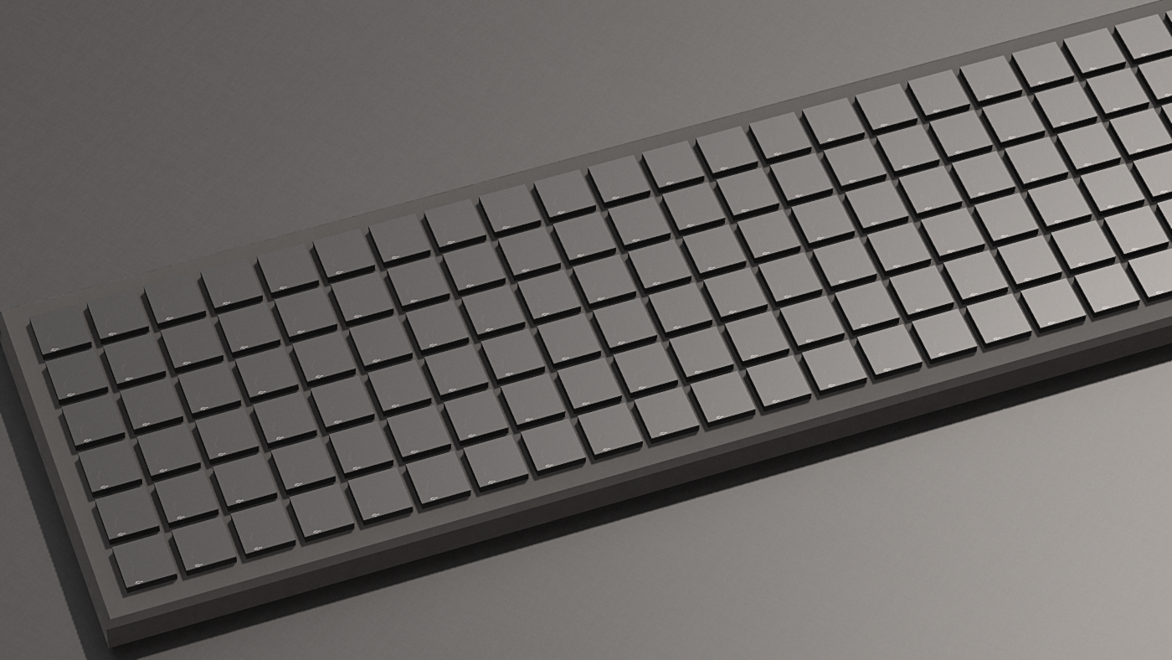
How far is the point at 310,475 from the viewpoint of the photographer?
1351 mm

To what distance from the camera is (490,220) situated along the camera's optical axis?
4.643 ft

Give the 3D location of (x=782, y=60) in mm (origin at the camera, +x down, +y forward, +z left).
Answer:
(-92, 1482, -67)

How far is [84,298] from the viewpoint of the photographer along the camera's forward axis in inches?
54.98

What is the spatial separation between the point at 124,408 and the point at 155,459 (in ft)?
0.082

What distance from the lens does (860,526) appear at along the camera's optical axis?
1363 millimetres

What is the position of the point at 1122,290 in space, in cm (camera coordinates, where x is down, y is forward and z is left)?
(-1.3, 140.1, -17.3)

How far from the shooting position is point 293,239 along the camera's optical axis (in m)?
1.413

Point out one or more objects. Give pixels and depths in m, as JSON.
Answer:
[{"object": "keyboard", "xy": [604, 323], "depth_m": 1.390}]

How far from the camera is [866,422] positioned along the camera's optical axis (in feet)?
4.527

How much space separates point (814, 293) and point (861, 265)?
1.9 cm

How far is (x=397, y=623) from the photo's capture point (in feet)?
4.390

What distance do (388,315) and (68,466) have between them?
0.115m

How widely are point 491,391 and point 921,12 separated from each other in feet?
0.757

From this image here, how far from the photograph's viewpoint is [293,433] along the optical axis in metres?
1.361
